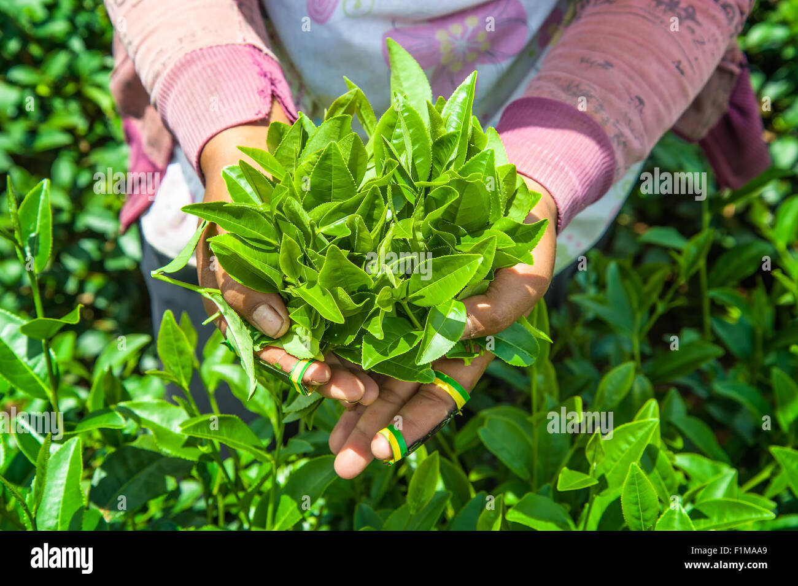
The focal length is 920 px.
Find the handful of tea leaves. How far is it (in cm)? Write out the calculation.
Position in the image: (374, 231)
Opposite edges: (153, 275), (539, 195)
Size in pixels = √((539 - 153)² + (275 - 195)²) = 394 px
Physical size ≈ 23.0 cm
Depth = focal length × physical size / size in pixels = 920 × 23.0 / 394 = 53.7 cm
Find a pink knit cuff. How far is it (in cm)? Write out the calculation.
Position in the image: (218, 94)
Opposite edges: (162, 116), (281, 70)
Size in pixels = √((281 - 162)² + (116 - 70)²) = 128 px
Physical size ≈ 8.9 cm
Depth = focal length × physical size / size in pixels = 920 × 8.9 / 128 = 64.0 cm
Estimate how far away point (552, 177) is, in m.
0.631
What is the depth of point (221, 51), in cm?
64.8
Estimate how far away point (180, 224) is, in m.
0.755
